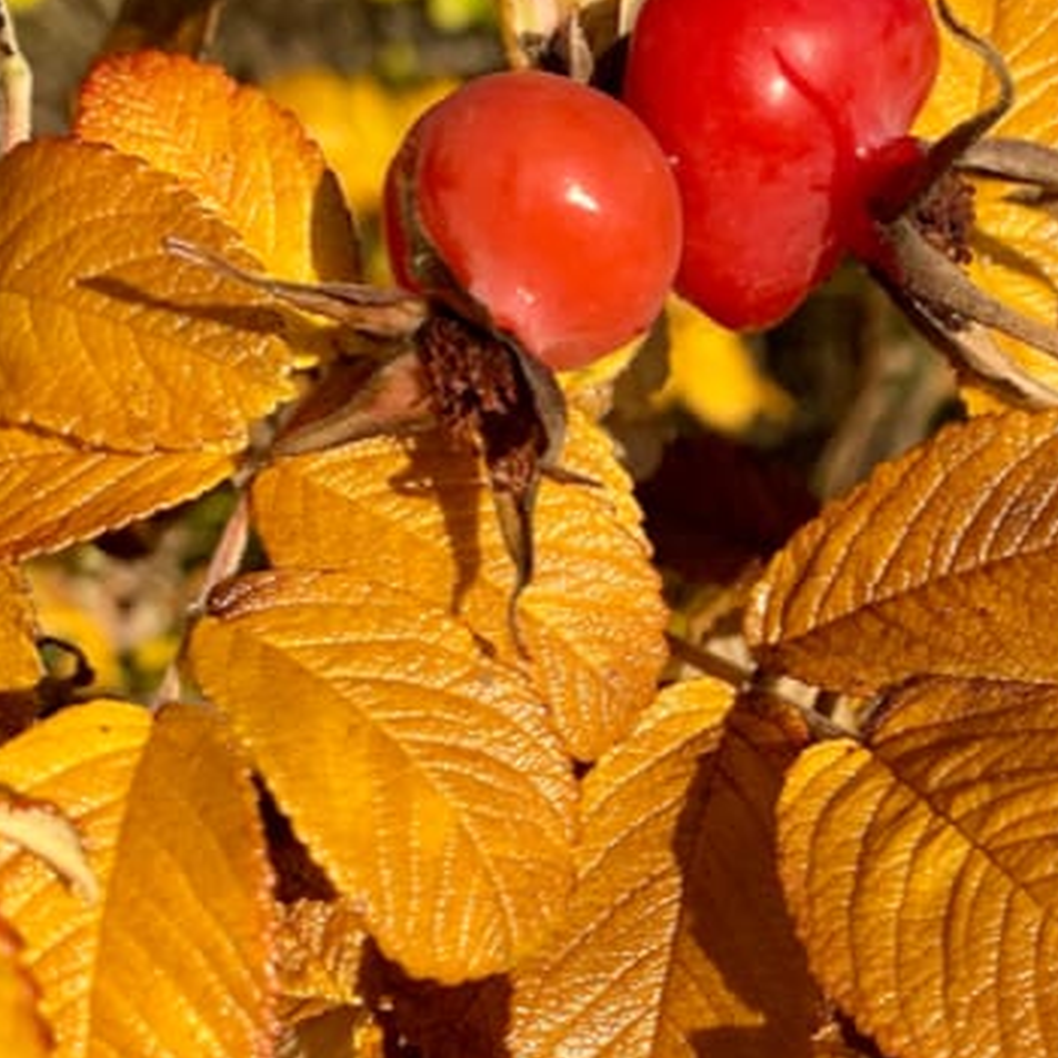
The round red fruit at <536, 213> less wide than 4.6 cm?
yep
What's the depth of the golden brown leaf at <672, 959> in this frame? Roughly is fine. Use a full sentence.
The distance from the camera to the golden brown leaf at <672, 959> is 25 cm.
